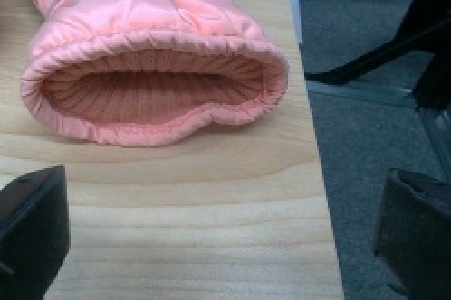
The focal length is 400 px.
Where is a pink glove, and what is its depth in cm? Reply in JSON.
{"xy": [154, 62], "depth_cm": 13.5}
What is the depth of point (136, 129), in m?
0.16
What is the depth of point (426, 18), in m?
1.10
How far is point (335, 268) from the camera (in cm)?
13.2
